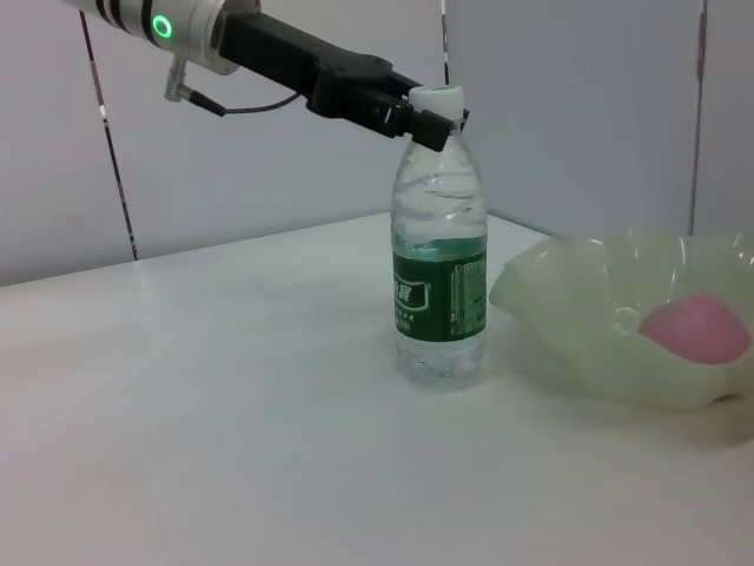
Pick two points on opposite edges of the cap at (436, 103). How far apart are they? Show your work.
True size ≈ 3.2 cm
Edges: (410, 103), (464, 103)
Size in pixels = 464 - 410 = 54 px
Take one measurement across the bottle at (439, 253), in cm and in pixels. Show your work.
True size ≈ 18.9 cm
Edges: (439, 87), (439, 387)
Size in pixels = 387 - 87 = 300 px
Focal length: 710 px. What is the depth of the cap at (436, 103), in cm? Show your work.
Distance from the camera = focal length × true size / size in pixels = 710 × 3.2 / 54 = 42.1 cm
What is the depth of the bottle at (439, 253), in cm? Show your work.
Distance from the camera = focal length × true size / size in pixels = 710 × 18.9 / 300 = 44.7 cm
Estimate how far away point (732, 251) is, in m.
0.519
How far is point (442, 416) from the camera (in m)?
0.427
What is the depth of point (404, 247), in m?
0.434
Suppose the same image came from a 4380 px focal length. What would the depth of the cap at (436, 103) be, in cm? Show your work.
Distance from the camera = focal length × true size / size in pixels = 4380 × 3.2 / 54 = 259.6 cm
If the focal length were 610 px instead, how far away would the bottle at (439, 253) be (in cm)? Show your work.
Distance from the camera = focal length × true size / size in pixels = 610 × 18.9 / 300 = 38.4 cm
